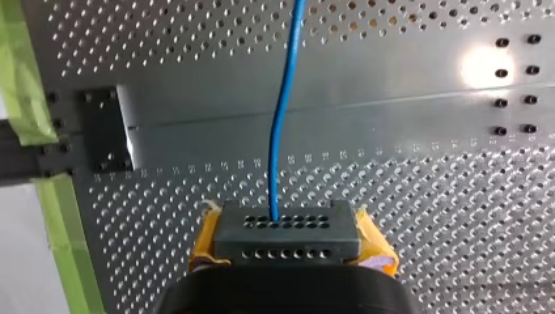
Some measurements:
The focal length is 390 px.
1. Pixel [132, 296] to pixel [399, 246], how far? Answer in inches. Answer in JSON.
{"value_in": 13.7}
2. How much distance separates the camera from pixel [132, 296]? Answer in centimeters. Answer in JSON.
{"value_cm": 52.3}
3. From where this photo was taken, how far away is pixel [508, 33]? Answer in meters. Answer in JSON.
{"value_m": 0.398}
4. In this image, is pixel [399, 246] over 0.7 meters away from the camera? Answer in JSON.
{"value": false}
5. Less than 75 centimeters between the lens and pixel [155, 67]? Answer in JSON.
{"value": true}
